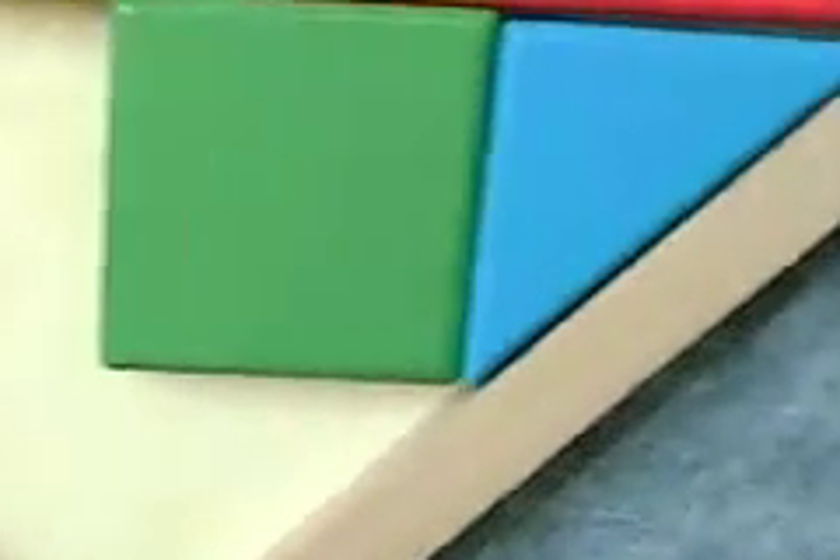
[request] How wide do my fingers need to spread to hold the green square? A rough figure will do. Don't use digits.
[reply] Three centimetres
